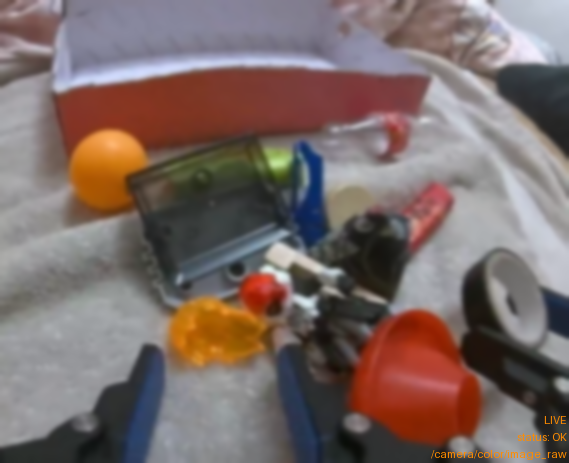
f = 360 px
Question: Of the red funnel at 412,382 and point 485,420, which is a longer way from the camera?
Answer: point 485,420

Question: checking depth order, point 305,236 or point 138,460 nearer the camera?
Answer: point 138,460

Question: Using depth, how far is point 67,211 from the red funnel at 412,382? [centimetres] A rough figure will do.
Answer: 17 centimetres

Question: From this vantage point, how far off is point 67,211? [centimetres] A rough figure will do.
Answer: 16 centimetres

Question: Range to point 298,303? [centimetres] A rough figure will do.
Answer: 13 centimetres

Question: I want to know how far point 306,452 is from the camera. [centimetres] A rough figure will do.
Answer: 7 centimetres

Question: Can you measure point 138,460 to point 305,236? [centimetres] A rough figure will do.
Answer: 12 centimetres

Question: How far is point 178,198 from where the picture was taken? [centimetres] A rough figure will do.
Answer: 15 centimetres

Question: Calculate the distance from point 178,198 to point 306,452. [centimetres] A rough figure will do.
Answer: 11 centimetres

